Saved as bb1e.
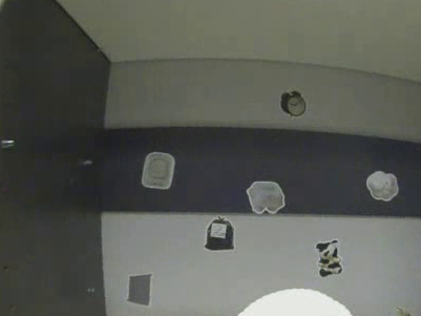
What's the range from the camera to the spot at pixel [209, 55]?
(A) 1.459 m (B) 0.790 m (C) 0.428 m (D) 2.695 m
C

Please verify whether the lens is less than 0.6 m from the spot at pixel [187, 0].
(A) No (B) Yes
B

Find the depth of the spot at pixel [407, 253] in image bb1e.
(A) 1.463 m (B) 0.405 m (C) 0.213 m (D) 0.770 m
B

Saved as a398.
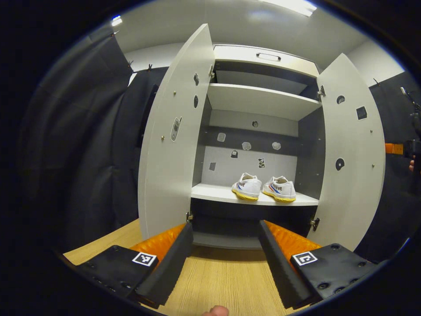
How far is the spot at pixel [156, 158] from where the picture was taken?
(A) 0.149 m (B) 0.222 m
B

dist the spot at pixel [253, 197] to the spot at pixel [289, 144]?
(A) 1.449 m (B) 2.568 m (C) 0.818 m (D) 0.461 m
D

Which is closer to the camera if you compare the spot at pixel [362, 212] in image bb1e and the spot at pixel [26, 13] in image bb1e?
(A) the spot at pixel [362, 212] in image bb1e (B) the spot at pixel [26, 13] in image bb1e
B

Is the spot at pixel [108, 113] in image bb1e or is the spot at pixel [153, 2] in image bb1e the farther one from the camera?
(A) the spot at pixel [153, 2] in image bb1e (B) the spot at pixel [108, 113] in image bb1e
B

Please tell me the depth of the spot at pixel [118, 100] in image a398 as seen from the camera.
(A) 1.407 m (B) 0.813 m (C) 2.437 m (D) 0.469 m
B

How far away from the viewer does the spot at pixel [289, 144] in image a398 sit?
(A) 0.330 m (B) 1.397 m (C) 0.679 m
C

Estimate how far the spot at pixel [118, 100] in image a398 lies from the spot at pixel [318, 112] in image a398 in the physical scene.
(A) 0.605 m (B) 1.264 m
B

